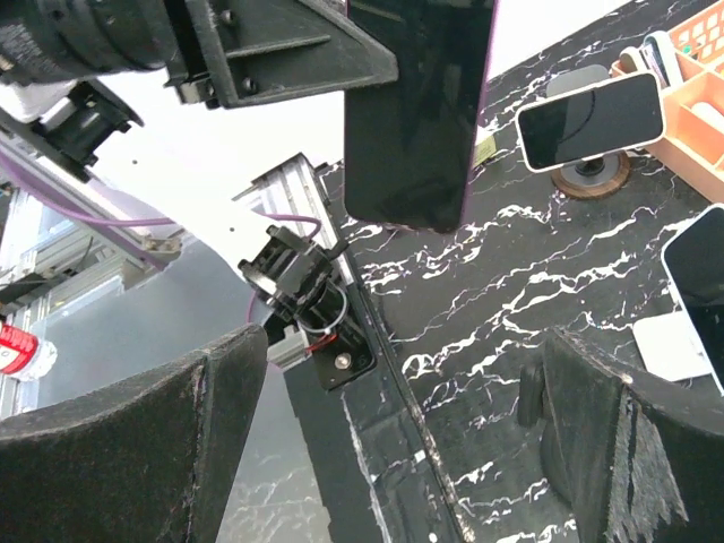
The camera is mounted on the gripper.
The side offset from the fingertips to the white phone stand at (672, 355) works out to 23.9 cm right.
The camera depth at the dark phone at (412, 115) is 24.8 cm.
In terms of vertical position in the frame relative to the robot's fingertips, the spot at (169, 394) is further down.
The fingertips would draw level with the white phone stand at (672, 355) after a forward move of 15.2 cm.
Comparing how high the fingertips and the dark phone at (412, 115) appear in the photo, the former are lower.
